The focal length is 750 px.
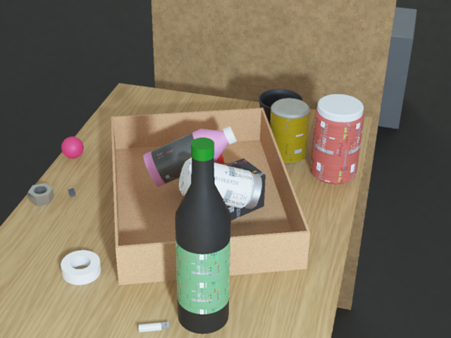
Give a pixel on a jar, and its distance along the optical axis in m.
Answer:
(337, 139), 1.346 m

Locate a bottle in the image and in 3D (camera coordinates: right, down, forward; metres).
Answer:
(179, 151), at (-0.080, -0.030, 1.293)

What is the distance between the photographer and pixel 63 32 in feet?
13.128

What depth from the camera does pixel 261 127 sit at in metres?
1.498

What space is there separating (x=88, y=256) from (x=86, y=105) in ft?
7.304

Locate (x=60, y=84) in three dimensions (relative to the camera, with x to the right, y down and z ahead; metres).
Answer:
(-0.770, -0.397, 3.509)

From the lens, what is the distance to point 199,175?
960 mm

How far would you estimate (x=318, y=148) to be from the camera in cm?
137.7

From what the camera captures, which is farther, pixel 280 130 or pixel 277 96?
pixel 277 96

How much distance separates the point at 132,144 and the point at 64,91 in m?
2.059

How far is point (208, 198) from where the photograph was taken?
3.200 feet

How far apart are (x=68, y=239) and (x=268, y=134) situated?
0.429 m

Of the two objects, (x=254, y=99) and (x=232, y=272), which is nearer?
(x=232, y=272)

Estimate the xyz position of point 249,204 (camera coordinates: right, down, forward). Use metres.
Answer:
(0.040, 0.058, 1.224)

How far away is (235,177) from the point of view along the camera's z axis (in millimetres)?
1206

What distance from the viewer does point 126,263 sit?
1.147m

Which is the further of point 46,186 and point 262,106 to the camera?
point 262,106

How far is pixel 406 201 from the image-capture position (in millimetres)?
2772

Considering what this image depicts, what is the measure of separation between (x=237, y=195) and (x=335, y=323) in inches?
45.87
